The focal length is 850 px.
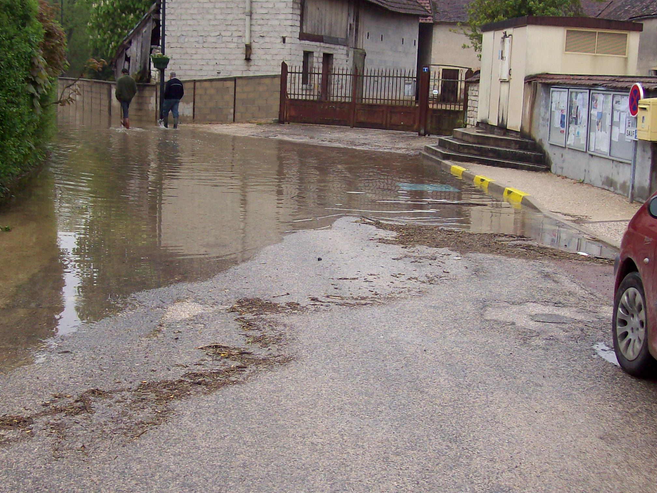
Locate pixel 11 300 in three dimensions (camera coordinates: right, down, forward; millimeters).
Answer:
(-2610, 447, 6889)

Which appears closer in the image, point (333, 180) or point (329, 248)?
point (329, 248)

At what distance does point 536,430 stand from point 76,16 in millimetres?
60764

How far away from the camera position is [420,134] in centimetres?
2686

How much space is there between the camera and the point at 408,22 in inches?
1681

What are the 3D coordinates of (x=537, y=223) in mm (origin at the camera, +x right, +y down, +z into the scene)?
(2834, -312, 11845)

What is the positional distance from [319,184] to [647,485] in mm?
11175

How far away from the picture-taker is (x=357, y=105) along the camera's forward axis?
2911cm

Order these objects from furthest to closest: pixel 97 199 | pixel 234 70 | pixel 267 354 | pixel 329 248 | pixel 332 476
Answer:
pixel 234 70
pixel 97 199
pixel 329 248
pixel 267 354
pixel 332 476

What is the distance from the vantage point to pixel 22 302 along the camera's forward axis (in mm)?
6852

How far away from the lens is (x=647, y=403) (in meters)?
5.18

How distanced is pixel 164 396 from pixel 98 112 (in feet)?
119

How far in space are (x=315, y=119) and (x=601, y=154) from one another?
633 inches

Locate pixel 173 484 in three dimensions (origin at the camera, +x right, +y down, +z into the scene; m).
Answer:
(-0.71, 1.09, 3.86)

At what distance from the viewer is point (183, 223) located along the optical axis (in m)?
10.6

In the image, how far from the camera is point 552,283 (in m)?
8.05

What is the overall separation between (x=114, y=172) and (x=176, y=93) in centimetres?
1221

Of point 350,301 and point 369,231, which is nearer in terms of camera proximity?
point 350,301

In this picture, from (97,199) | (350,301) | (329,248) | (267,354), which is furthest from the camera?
(97,199)

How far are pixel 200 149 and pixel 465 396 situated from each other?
53.3 feet

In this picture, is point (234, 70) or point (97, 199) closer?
point (97, 199)

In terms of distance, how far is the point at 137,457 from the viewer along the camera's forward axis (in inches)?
163

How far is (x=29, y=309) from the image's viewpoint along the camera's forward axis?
668 centimetres
